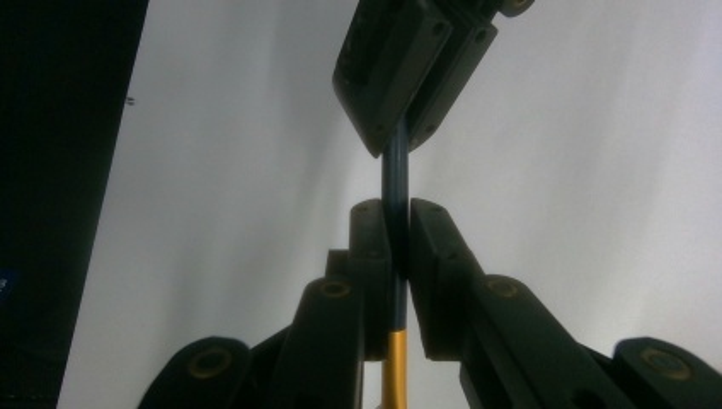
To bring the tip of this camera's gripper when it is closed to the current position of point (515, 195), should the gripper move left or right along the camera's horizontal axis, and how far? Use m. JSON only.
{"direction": "right", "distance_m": 0.064}

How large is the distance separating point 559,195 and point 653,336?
0.096 metres

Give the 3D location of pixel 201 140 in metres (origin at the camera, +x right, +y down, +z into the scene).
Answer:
(-0.064, -0.026, 0.150)

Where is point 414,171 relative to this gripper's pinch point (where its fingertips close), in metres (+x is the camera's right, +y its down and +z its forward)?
(0.015, -0.021, 0.053)

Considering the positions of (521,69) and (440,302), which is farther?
(521,69)

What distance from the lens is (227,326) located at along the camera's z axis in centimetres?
15.9

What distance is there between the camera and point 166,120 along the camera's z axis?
147 millimetres

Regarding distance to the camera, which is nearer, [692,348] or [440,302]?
[440,302]

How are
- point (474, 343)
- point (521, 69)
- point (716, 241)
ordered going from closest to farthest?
1. point (474, 343)
2. point (521, 69)
3. point (716, 241)

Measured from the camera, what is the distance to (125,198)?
148 millimetres

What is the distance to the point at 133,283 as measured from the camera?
15.1cm

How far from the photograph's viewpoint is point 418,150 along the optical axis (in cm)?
16.5

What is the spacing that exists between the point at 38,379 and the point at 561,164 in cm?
24.9

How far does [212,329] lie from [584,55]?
210 millimetres

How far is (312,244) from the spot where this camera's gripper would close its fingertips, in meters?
0.058

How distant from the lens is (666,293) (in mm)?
193

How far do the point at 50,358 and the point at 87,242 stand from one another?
5.2 centimetres

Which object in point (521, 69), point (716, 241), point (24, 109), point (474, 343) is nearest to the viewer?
point (474, 343)

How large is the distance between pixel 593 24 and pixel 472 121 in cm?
7.6

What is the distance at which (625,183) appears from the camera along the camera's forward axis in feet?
0.601

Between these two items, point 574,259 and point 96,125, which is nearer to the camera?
point 96,125

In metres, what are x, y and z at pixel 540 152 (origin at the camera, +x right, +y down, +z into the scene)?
(0.085, -0.025, 0.174)

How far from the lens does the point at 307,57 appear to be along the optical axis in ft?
0.503

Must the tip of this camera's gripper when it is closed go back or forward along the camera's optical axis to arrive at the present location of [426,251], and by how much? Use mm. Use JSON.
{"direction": "back", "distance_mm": 33}

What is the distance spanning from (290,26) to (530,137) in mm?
118

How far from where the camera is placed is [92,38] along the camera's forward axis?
14.1 centimetres

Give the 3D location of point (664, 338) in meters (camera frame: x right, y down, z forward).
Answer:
(0.162, 0.071, 0.196)
